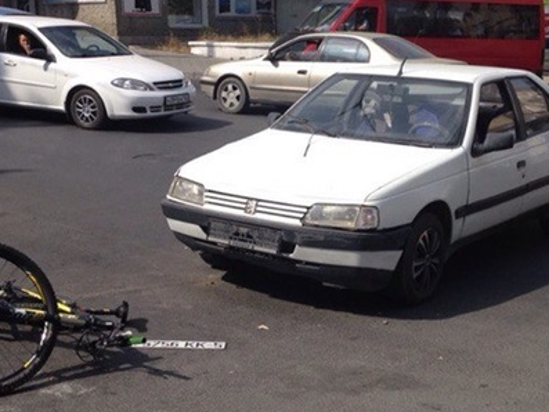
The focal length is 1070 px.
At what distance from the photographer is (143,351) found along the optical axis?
6.20 m

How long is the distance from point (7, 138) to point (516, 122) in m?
7.79

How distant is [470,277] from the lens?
8022mm

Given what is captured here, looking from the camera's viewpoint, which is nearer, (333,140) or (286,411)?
(286,411)

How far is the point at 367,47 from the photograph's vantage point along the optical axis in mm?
17174

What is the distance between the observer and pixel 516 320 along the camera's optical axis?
692 centimetres

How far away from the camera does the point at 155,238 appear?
8956 millimetres

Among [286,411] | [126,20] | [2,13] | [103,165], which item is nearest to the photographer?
[286,411]

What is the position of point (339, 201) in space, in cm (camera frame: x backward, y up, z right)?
(-674, 3, 41)

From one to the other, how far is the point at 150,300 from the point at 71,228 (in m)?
2.30

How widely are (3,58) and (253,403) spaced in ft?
37.3

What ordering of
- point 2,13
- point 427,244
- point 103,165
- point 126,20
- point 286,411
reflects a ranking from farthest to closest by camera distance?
point 126,20, point 2,13, point 103,165, point 427,244, point 286,411

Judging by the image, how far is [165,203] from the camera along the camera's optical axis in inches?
292

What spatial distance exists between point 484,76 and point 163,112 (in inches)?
301

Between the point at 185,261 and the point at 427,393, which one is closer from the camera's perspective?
the point at 427,393

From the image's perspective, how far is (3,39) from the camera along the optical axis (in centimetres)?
1586

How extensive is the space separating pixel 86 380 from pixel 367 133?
3012 millimetres

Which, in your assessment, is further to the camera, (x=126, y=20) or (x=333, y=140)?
(x=126, y=20)

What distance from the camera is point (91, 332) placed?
599 centimetres

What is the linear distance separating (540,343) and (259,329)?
67.6 inches

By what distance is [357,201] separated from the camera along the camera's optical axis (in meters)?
6.71

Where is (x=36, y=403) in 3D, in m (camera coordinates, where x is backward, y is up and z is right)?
(-5.46, -1.00, -1.20)

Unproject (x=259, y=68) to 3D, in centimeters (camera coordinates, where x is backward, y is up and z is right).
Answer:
(-1769, 227, -25)
